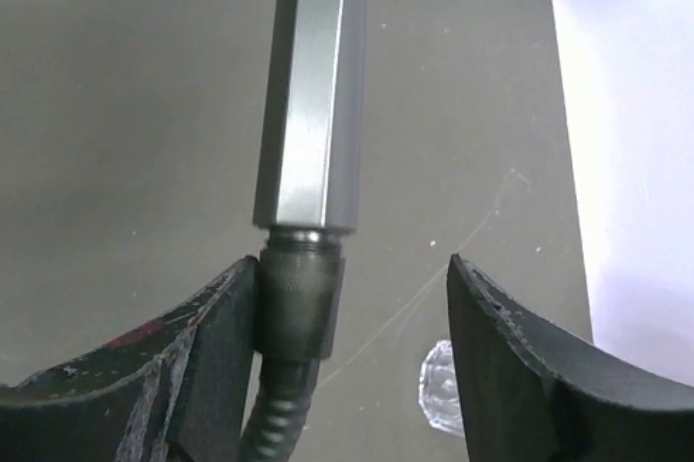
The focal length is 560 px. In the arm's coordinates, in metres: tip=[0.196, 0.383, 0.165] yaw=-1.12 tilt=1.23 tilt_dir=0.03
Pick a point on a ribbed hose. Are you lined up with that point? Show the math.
Ribbed hose: at (281, 404)
Spot straight below the gripper: (101, 274)
Gap right in the image ≈ -0.021 m (measured in the arm's xy plane; from this camera angle, the point appears right of the landing spot)
Gap up in the image ≈ -0.033 m
Image right, in the arm's axes = (cos(yaw), sin(yaw)) = (cos(-1.12), sin(-1.12)) = (0.436, -0.900)
Image up, in the arm's axes = (-sin(yaw), cos(yaw)) = (0.900, 0.436)
Move = gap right × image right + gap up × image up = -0.021 × (0.436, -0.900) + (-0.033) × (0.900, 0.436) = (-0.039, 0.005) m
Goal = tip + move = (0.196, 0.383) + (-0.039, 0.005) = (0.157, 0.388) m
Distance to move = √((-0.039)² + 0.005²) = 0.039 m
Lined up (within 0.02 m)? 0.039 ≥ 0.02, so no
